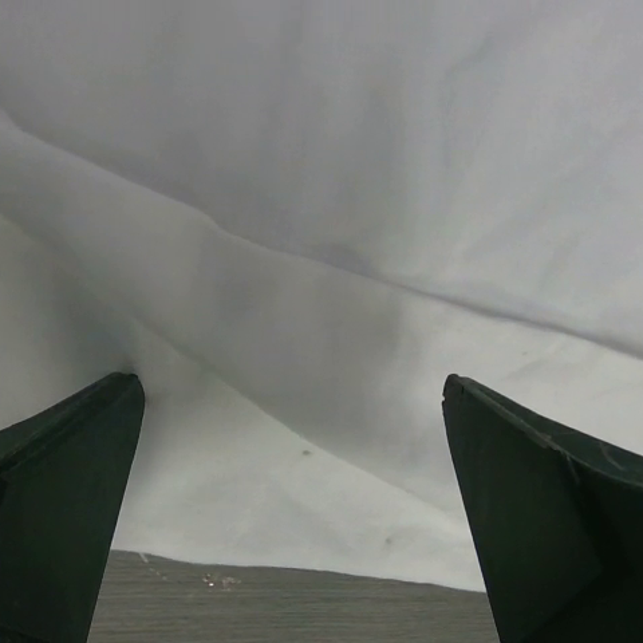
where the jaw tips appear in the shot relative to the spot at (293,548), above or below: above
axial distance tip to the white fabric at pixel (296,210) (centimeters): 3.5
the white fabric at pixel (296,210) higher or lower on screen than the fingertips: higher
